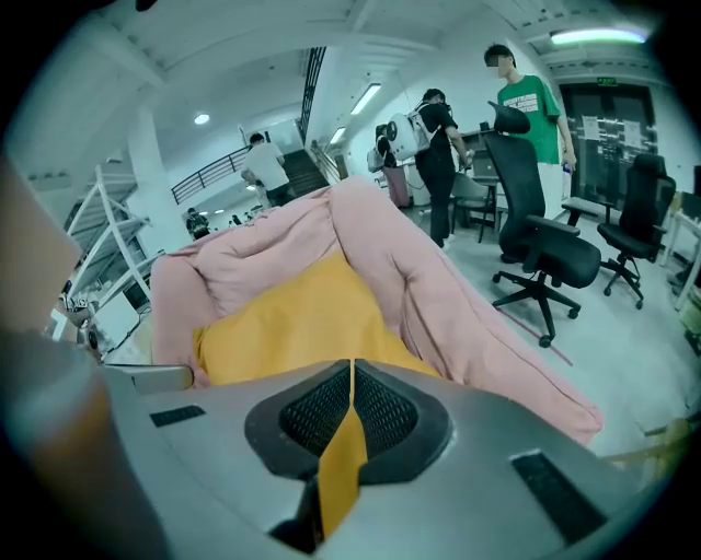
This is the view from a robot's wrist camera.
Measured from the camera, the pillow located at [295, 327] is 23.7 centimetres away.
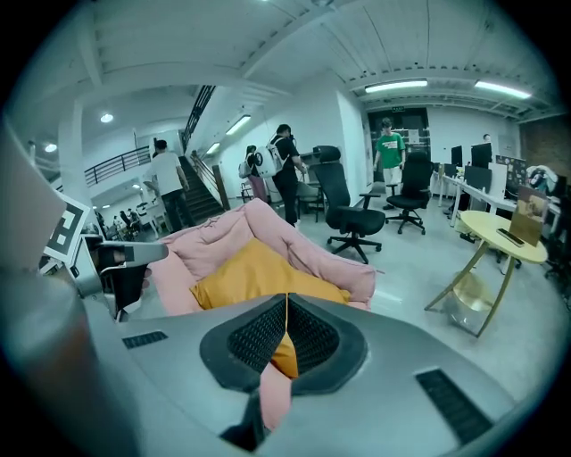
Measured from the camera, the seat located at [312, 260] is 57.4 centimetres away.
